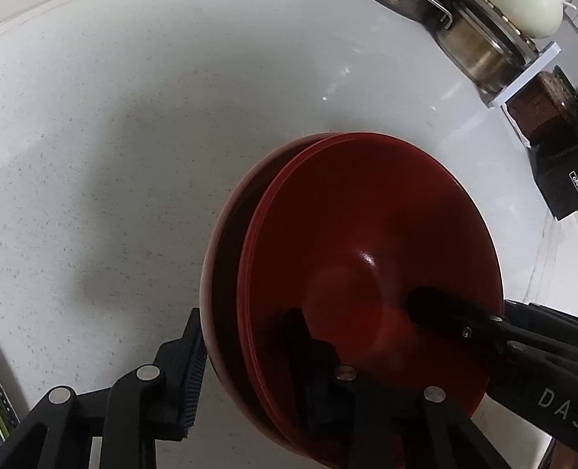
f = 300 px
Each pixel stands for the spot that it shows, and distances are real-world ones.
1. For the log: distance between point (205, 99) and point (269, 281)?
Approx. 0.132 m
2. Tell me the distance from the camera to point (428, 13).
Approx. 0.350 m
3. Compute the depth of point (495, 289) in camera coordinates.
Approx. 0.110 m
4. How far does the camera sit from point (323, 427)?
Approx. 0.064 m
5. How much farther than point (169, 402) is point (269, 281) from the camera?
Approx. 0.055 m
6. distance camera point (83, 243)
Approx. 0.127 m
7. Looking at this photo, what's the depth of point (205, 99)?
Approx. 0.179 m
